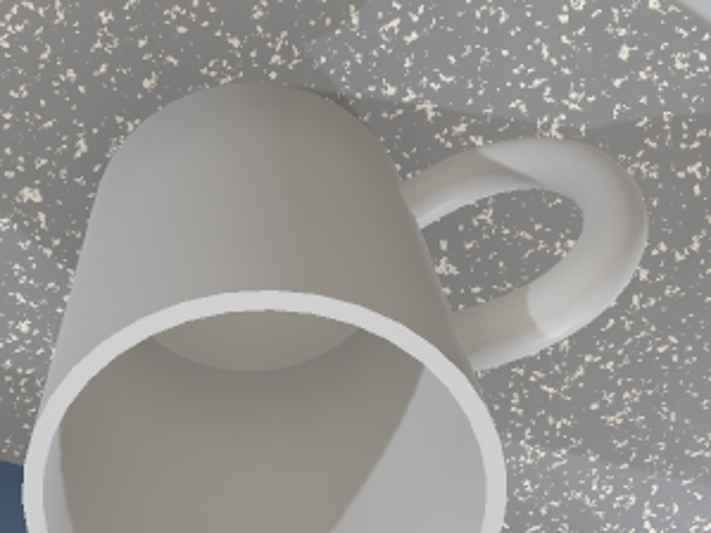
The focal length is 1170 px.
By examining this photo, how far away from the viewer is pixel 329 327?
0.273 m

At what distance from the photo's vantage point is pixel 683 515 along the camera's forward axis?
0.311 meters

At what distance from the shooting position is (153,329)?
161mm

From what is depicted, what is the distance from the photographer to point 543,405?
292 millimetres

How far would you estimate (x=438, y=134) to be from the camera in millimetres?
259

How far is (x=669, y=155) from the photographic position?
26.7cm

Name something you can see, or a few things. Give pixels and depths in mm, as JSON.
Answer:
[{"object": "mug", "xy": [291, 427], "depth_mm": 253}]

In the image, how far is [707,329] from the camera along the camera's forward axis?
0.287 metres

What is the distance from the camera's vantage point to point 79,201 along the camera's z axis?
10.13 inches
